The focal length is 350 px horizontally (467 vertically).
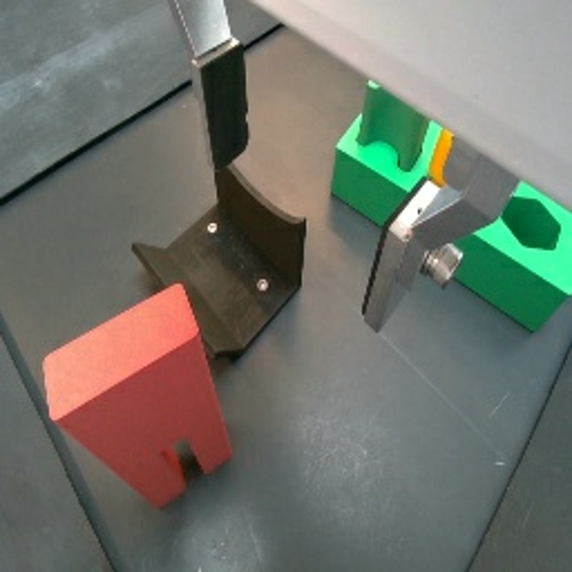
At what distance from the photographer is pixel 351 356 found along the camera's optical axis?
31.5 cm

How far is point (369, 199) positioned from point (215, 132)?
0.808 feet

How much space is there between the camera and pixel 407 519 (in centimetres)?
25.8

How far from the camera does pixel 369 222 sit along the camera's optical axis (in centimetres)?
38.4

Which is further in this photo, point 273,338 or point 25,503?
point 273,338

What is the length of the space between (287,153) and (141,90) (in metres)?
0.20

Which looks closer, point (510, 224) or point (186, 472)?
point (186, 472)

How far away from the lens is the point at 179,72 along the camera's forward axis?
47.8 cm

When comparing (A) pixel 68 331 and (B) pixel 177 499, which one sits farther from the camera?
(A) pixel 68 331

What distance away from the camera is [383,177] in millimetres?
345

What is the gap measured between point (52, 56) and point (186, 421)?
39.7 cm

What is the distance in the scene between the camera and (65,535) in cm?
23.2

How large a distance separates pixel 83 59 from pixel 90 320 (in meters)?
0.26

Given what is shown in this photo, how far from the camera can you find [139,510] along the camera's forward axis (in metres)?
0.26

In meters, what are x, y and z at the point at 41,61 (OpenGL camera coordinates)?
(-0.277, 0.196, -0.402)

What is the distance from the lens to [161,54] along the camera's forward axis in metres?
0.47

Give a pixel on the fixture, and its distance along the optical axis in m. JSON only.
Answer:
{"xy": [233, 269], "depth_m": 0.346}

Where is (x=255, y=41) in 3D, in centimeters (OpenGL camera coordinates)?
(-3.7, 28.7, -54.1)
